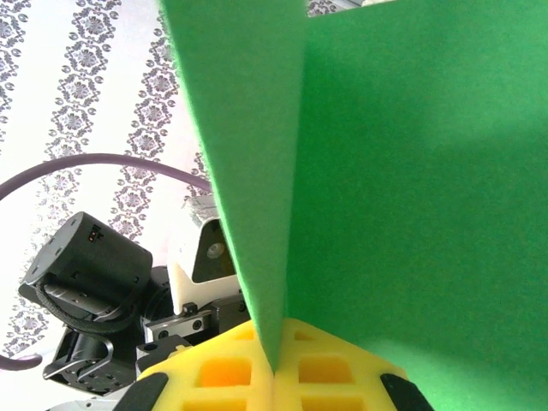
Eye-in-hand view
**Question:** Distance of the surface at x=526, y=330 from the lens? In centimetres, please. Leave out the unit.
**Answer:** 9.8

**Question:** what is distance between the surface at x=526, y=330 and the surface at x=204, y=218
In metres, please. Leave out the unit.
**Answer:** 0.129

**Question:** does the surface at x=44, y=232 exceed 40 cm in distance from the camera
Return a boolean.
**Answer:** true

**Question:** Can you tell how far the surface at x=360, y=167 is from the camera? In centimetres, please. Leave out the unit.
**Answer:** 10.3

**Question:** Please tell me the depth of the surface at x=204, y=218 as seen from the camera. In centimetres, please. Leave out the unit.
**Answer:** 16.1

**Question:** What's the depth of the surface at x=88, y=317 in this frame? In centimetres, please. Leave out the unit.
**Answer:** 24.3

